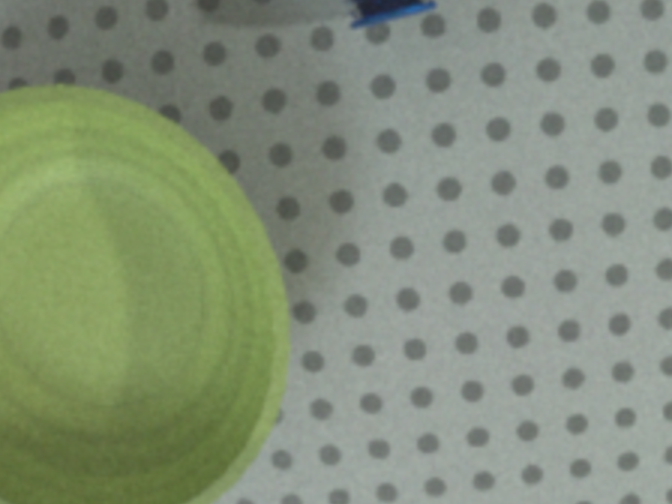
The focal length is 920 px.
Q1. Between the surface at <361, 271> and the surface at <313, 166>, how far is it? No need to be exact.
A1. 1 inch

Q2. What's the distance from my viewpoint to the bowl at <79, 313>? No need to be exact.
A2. 8 inches

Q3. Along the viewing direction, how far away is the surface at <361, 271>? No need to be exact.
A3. 7 inches

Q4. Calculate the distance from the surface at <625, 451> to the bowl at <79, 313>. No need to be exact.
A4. 5 inches

